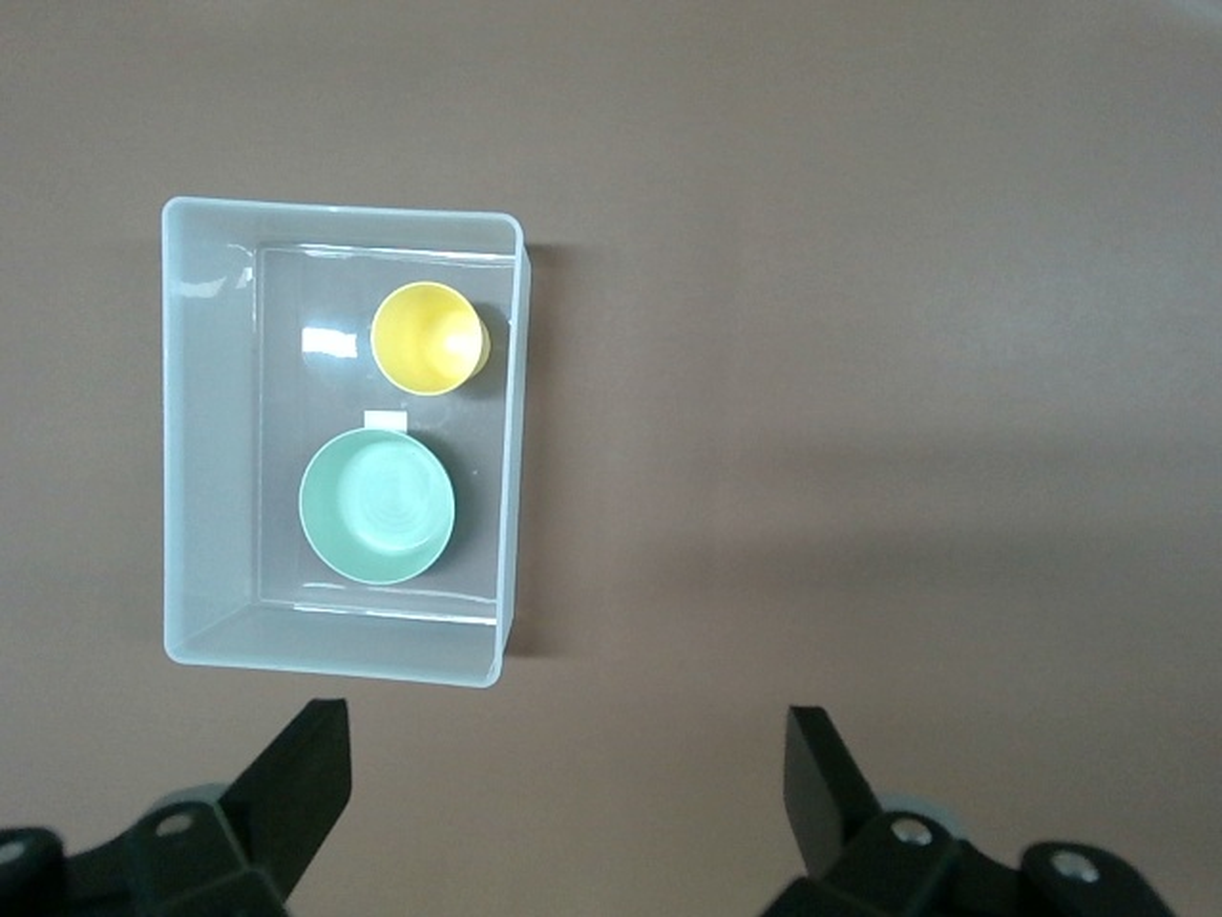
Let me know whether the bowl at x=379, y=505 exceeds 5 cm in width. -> Yes.
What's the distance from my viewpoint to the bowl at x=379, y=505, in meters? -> 0.604 m.
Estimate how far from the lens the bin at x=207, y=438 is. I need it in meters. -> 0.547 m.
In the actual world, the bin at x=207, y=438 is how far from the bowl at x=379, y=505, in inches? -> 5.3 in.
